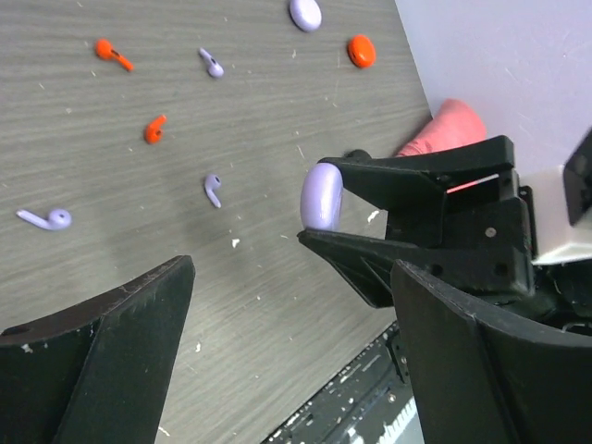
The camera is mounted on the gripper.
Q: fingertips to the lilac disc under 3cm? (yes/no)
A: No.
